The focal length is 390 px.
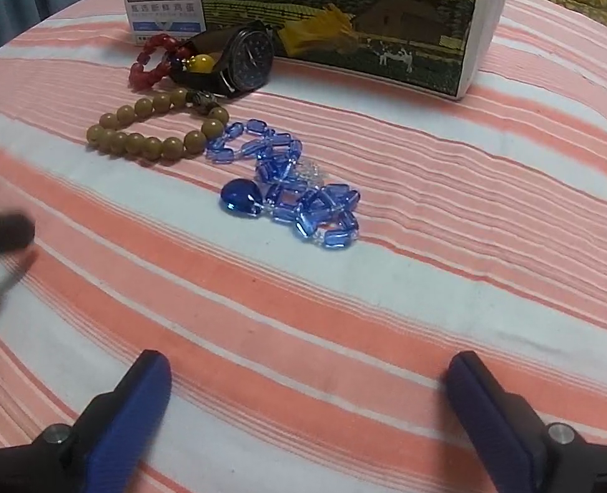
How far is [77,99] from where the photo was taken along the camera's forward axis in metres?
0.228

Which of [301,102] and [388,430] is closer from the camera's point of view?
[388,430]

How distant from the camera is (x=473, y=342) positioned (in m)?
0.120

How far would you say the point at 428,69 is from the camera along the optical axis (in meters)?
0.207

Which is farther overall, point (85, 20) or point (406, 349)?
point (85, 20)

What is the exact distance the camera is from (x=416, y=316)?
12.7 centimetres

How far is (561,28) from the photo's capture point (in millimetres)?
359

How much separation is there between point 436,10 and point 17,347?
26.2 centimetres

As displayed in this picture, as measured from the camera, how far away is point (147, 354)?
0.106 meters

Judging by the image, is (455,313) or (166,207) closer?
(455,313)

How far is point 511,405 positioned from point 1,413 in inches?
6.55

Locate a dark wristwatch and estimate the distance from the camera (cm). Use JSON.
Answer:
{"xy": [246, 59], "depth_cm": 20.3}

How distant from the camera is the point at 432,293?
0.434 feet

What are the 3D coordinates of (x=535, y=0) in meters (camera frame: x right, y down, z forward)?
(0.378, -0.403, 0.444)

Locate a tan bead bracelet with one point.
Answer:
[153, 134]

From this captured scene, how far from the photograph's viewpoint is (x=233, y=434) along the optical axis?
10.3 centimetres

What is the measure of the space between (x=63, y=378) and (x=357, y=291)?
4.37 inches

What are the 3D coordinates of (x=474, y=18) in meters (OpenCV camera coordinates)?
(0.096, -0.129, 0.173)

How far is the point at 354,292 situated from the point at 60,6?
5.356ft

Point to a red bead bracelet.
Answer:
(153, 60)

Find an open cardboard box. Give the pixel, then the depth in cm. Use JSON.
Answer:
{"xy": [334, 15], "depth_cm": 20.5}

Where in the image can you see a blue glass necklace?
[296, 190]
